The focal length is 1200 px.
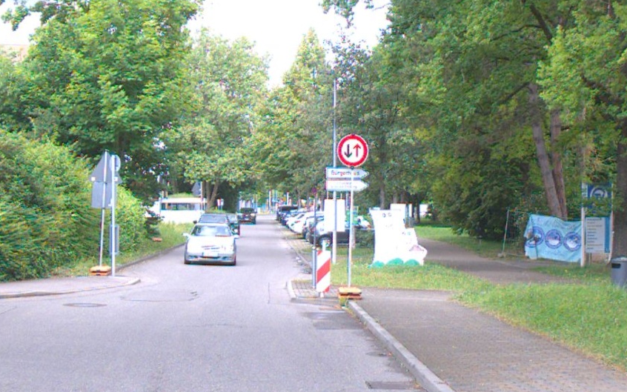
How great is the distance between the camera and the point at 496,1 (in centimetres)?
3444

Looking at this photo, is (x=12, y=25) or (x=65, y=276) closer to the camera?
(x=65, y=276)

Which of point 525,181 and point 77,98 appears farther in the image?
point 525,181

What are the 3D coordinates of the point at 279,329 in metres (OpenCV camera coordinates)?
(-0.49, 1.83, 17.16)

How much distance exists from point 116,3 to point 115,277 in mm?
17671

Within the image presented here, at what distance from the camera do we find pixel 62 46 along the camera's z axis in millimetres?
46305

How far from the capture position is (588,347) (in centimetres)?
1316

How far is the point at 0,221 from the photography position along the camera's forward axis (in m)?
25.5

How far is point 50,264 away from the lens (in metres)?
28.8

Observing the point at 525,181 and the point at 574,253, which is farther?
the point at 525,181

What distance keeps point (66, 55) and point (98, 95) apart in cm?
186

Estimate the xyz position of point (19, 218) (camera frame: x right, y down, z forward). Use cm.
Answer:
(-653, 49, 2657)

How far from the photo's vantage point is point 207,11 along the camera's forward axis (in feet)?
173

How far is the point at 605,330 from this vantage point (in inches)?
551

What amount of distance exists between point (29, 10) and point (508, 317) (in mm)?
36088

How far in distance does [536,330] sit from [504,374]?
13.4 ft

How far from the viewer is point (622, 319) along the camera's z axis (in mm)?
14413

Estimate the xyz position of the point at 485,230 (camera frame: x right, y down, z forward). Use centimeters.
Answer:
(964, 183, 6704)

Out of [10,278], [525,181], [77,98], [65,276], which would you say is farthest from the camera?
[525,181]

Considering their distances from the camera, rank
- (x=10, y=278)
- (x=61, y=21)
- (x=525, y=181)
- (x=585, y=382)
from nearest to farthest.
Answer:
(x=585, y=382)
(x=10, y=278)
(x=61, y=21)
(x=525, y=181)

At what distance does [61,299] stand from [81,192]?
9990 mm

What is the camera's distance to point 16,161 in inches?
1062

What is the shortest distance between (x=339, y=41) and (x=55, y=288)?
1888 centimetres
